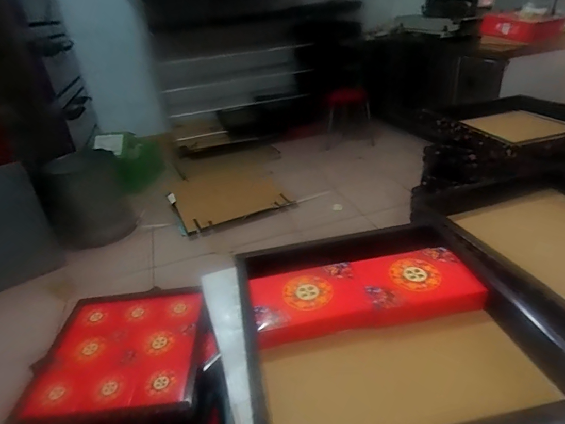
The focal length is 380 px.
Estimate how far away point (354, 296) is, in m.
0.641
